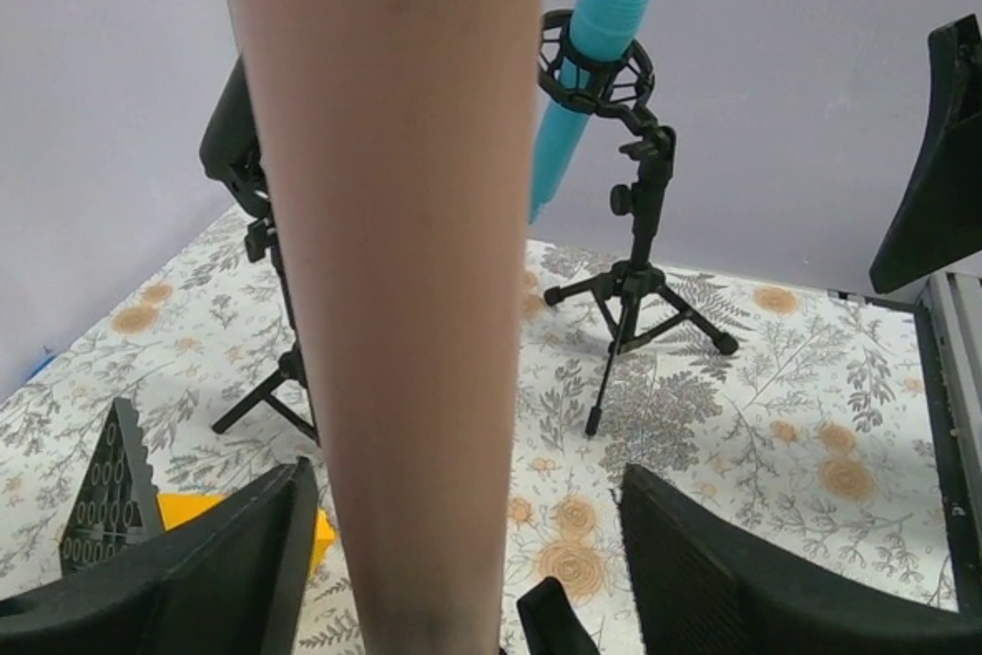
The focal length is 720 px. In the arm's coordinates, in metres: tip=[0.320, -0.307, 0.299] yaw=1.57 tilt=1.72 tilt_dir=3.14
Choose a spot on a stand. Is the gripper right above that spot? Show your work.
Stand: at (632, 281)
Where the gripper would land: below the picture
Gap right in the picture ≈ 0.121 m
Gap up in the picture ≈ 0.359 m
Picture right, in the arm's axes = (cos(yaw), sin(yaw)) = (cos(1.57), sin(1.57)) = (0.001, 1.000)
Picture up, in the arm's axes = (-sin(yaw), cos(yaw)) = (-1.000, 0.001)
Move = gap right * picture right + gap up * picture up = 0.121 * (0.001, 1.000) + 0.359 * (-1.000, 0.001) = (-0.359, 0.121) m
Target = tip + move = (0.320, -0.307) + (-0.359, 0.121) = (-0.039, -0.186) m
Distance to move = sqrt((-0.359)^2 + 0.121^2) = 0.379 m
Lined up (within 0.02 m)? 0.379 >= 0.02, so no
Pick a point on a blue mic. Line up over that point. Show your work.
Blue mic: at (607, 12)
Where the gripper would land: below the picture
Gap right in the picture ≈ 0.087 m
Gap up in the picture ≈ 0.395 m
Picture right, in the arm's axes = (cos(yaw), sin(yaw)) = (cos(1.57), sin(1.57)) = (0.001, 1.000)
Picture up, in the arm's axes = (-sin(yaw), cos(yaw)) = (-1.000, 0.001)
Move = gap right * picture right + gap up * picture up = 0.087 * (0.001, 1.000) + 0.395 * (-1.000, 0.001) = (-0.395, 0.087) m
Target = tip + move = (0.320, -0.307) + (-0.395, 0.087) = (-0.075, -0.220) m
Distance to move = sqrt((-0.395)^2 + 0.087^2) = 0.404 m
Lined up to begin with (within 0.02 m)? 0.404 >= 0.02, so no
